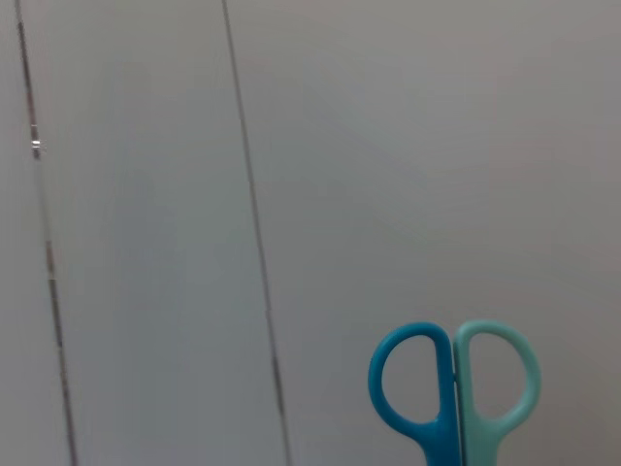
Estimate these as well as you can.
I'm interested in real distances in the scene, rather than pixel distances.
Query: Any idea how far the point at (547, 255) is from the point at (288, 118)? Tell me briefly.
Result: approx 9.3 inches
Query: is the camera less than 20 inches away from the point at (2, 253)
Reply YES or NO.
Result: NO
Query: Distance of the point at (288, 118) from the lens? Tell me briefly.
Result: Estimated at 19.1 inches.
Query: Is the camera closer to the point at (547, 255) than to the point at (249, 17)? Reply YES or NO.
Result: YES
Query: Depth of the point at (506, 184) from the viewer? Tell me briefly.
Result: It's 14.3 inches away.
